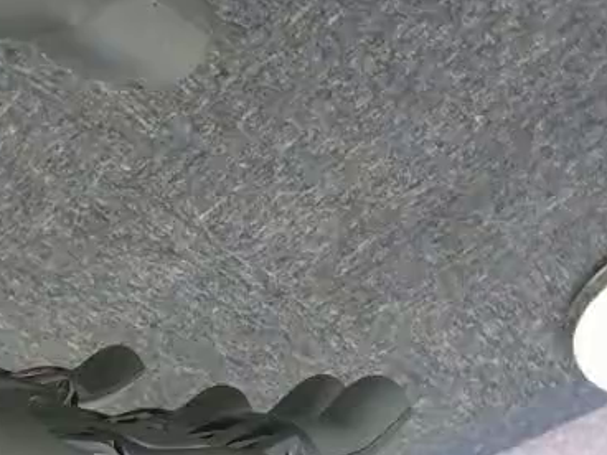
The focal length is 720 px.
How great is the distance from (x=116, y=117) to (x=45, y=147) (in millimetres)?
91

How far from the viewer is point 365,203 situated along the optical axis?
834mm

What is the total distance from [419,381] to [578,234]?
29.7 cm

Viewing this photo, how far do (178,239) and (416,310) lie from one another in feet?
1.053

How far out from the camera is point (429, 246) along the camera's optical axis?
0.878 meters

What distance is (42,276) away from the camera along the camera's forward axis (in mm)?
871

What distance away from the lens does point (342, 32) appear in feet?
2.327

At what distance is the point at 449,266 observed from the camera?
0.899 meters

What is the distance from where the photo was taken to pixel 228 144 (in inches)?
30.56

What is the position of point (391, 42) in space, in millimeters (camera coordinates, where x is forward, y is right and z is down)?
(720, 83, -181)

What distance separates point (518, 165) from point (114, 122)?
1.450 ft

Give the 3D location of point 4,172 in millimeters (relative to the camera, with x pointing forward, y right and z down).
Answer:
(777, -340, -63)

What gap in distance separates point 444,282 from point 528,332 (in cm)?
15.2

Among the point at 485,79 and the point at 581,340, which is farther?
the point at 581,340

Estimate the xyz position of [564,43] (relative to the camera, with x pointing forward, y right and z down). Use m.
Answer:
(0.735, 0.250, -0.178)

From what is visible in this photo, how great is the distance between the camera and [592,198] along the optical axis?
851 mm

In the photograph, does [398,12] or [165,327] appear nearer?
[398,12]

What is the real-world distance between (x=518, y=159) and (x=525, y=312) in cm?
23.7

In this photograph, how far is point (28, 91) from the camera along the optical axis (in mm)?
721

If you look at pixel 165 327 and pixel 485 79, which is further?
pixel 165 327

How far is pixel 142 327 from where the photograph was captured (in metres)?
0.933
